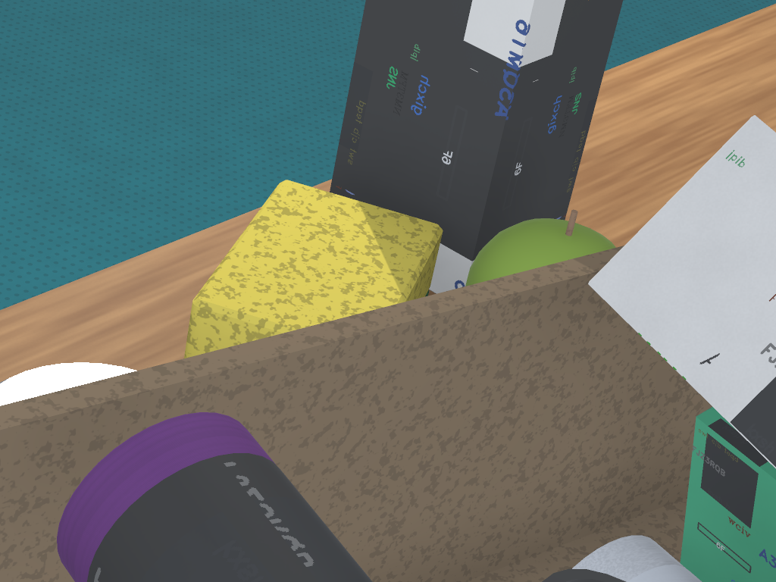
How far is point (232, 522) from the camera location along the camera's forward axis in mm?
415

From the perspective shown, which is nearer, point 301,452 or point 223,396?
point 223,396

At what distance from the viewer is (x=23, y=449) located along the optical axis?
46.8 centimetres

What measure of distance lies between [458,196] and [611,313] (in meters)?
0.174

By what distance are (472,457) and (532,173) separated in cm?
20.9

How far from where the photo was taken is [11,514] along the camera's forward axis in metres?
0.478

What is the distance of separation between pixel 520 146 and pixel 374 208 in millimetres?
64

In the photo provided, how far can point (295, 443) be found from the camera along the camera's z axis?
53.3 centimetres

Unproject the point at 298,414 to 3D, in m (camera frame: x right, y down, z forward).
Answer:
(-0.025, 0.035, 0.527)

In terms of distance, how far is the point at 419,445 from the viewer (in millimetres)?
570

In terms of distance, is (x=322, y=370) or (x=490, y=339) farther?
(x=490, y=339)

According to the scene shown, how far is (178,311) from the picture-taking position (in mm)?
739

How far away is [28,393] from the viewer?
2.024ft

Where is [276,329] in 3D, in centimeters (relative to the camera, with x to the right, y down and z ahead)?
(-4.0, 1.4, 67.7)

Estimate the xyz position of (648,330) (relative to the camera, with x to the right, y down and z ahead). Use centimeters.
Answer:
(7.2, 1.1, 51.9)

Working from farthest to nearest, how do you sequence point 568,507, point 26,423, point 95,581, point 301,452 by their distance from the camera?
point 568,507
point 301,452
point 26,423
point 95,581

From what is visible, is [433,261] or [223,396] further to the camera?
[433,261]

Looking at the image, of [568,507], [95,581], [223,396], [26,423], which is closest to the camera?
[95,581]

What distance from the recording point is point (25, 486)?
475 mm

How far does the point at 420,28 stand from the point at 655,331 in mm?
261

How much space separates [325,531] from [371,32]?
1.215 ft

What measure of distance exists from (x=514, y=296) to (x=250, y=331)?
0.149 meters

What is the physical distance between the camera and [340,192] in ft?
2.625
